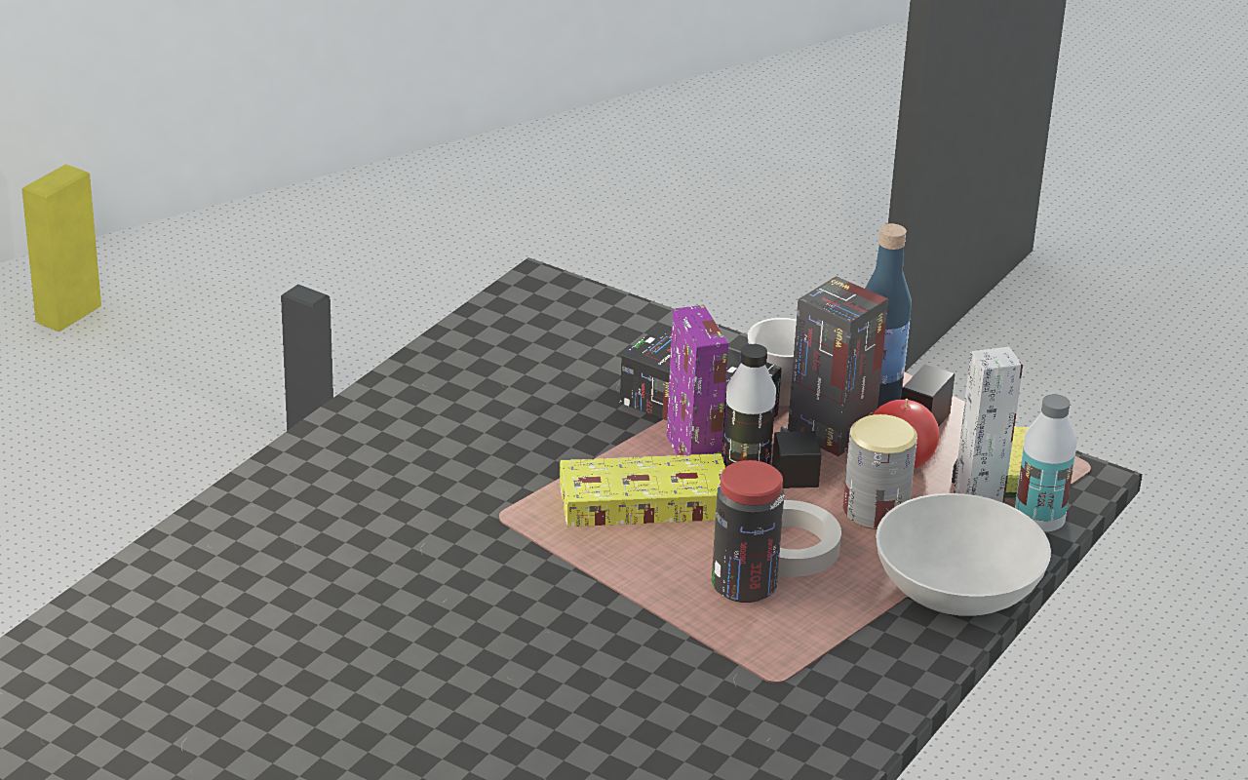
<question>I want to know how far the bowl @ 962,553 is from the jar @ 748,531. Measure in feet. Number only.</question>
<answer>0.9</answer>
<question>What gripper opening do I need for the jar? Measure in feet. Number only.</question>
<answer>0.2</answer>
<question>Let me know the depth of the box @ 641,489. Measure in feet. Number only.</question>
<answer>9.6</answer>
